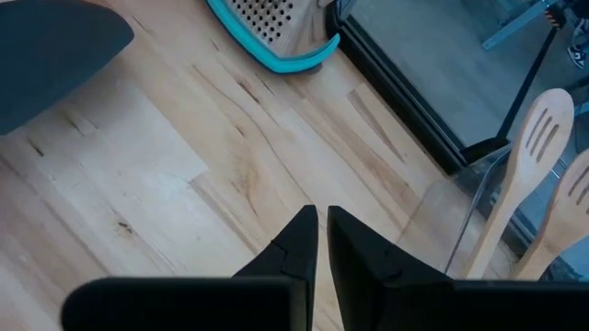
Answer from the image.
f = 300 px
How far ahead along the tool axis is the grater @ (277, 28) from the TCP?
0.190 m
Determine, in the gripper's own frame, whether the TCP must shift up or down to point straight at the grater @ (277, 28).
up
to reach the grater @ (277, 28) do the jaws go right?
no
